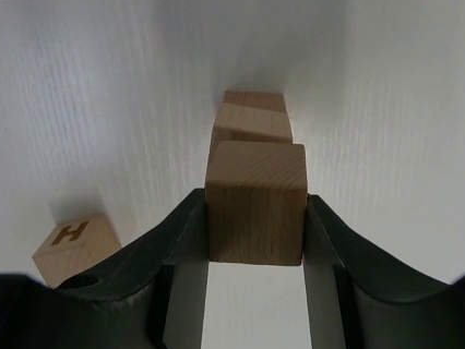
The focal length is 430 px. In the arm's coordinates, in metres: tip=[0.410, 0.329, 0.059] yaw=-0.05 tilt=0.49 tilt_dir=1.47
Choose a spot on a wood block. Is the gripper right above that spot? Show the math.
Wood block: at (257, 179)
Going straight down, the gripper lands at: (253, 204)
Error right in the picture ≈ 0.001 m
Error up in the picture ≈ 0.017 m
Picture right, in the arm's axes = (cos(yaw), sin(yaw)) = (cos(-0.05), sin(-0.05)) = (0.999, -0.050)
Picture up, in the arm's axes = (-sin(yaw), cos(yaw)) = (0.050, 0.999)
Move = error right × picture right + error up × picture up = 0.001 × (0.999, -0.050) + 0.017 × (0.050, 0.999) = (0.002, 0.017) m
Target = tip + move = (0.410, 0.329) + (0.002, 0.017) = (0.412, 0.346) m
Distance to move = √(0.002² + 0.017²) = 0.017 m
Lined up (within 0.02 m)? 0.017 < 0.02, so yes
